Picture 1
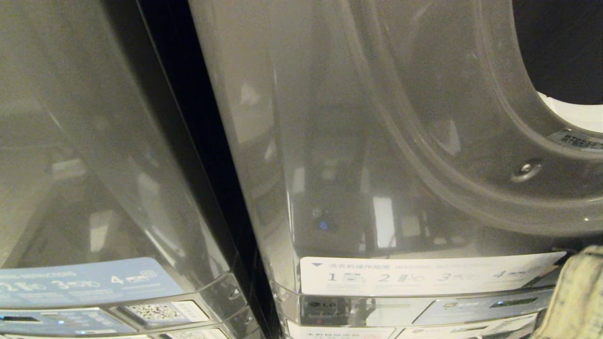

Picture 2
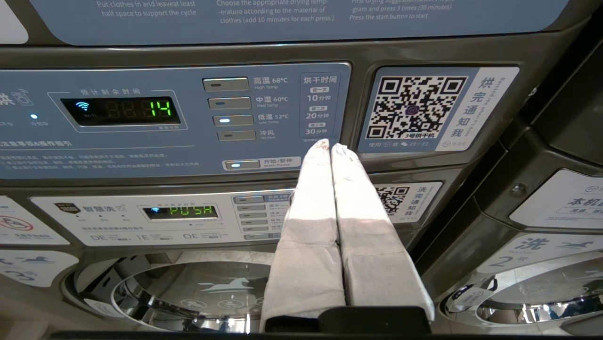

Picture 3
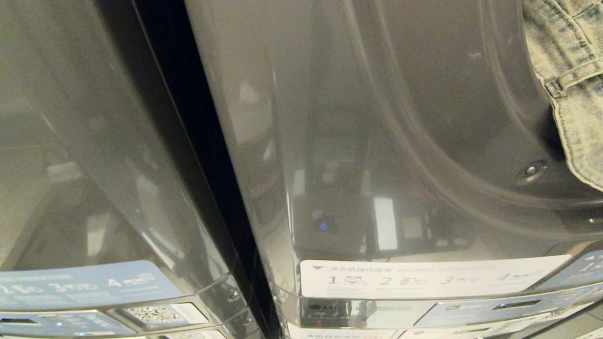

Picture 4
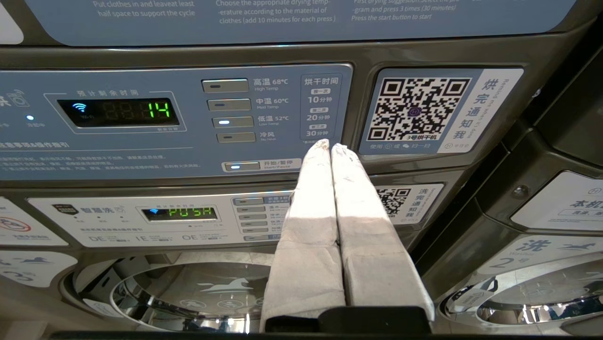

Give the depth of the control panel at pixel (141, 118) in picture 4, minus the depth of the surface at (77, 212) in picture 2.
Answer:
-9.7 cm
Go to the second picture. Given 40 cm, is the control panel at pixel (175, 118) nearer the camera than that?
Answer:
yep
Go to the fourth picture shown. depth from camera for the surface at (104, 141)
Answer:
22.0 cm
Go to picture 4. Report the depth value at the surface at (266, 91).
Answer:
19.6 cm
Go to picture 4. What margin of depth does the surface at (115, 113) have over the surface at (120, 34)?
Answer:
4.0 cm
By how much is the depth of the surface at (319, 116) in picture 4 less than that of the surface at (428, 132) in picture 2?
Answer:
3.7 cm
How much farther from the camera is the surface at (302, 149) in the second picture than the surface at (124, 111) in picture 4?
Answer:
4.6 cm
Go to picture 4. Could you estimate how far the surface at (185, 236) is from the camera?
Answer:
34.4 cm
